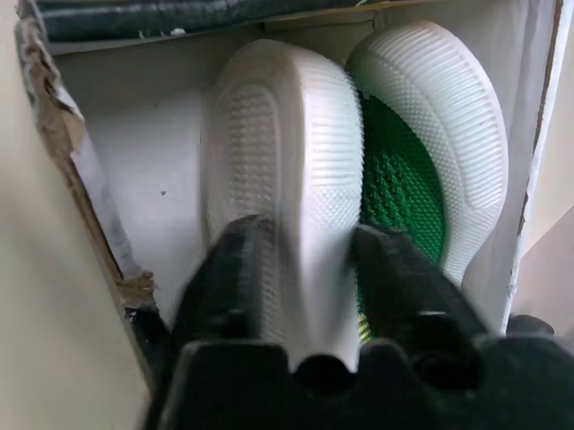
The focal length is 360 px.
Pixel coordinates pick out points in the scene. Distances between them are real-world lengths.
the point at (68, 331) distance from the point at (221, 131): 0.09 m
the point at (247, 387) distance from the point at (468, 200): 0.09 m
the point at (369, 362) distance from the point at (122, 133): 0.10 m
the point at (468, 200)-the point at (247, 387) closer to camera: The point at (247, 387)
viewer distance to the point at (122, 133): 0.12 m
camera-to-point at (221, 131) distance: 0.11 m
